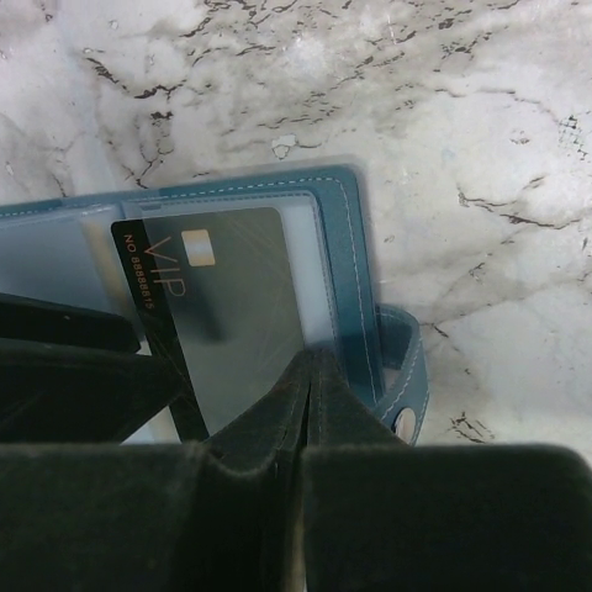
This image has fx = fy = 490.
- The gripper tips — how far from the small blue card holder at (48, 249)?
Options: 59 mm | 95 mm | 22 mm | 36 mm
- 95 mm
